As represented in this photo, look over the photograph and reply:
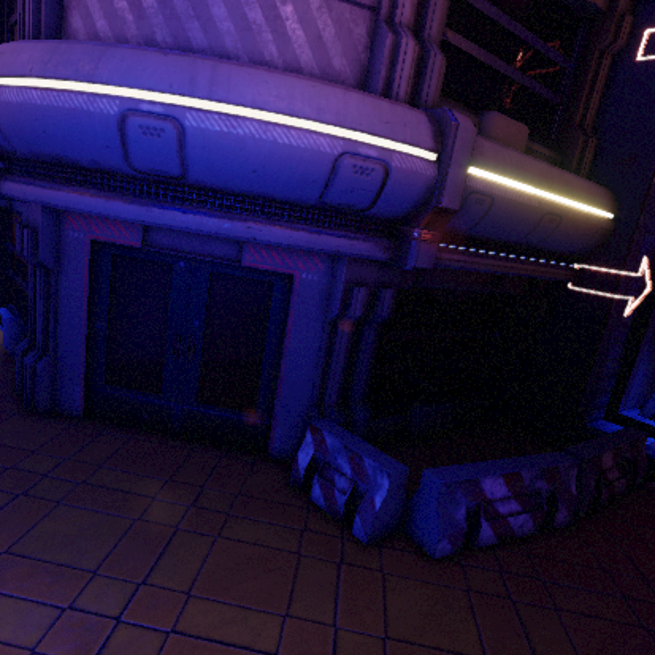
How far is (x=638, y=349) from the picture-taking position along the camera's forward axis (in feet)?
35.6

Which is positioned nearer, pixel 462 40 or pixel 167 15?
pixel 167 15

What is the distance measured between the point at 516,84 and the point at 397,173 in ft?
13.9

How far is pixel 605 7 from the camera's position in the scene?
8864 millimetres

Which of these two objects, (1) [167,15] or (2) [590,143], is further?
(2) [590,143]

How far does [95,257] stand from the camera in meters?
6.93

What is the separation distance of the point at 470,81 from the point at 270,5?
3.39 metres

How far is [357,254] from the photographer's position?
19.7ft

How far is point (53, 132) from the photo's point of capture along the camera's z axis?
207 inches

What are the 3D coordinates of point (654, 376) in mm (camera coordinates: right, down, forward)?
(8371, 1324, 13397)

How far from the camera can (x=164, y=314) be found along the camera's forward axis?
703cm

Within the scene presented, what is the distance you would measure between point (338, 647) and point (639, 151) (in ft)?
29.7

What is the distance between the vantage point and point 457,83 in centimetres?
759

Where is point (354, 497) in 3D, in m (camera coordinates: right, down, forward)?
(0.30, 2.00, 5.82)

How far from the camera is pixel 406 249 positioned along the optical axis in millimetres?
6210

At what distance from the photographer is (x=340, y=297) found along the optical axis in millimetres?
6513

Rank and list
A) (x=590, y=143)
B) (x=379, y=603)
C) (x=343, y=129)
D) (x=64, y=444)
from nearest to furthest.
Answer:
1. (x=379, y=603)
2. (x=343, y=129)
3. (x=64, y=444)
4. (x=590, y=143)

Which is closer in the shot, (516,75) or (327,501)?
(327,501)

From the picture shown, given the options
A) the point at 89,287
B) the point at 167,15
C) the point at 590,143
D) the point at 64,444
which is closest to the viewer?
the point at 167,15

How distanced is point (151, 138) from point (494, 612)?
569cm

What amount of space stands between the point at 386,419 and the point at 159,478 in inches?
148

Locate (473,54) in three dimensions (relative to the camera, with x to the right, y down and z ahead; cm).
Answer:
(202, -379, 754)

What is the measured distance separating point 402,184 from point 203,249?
8.95 ft
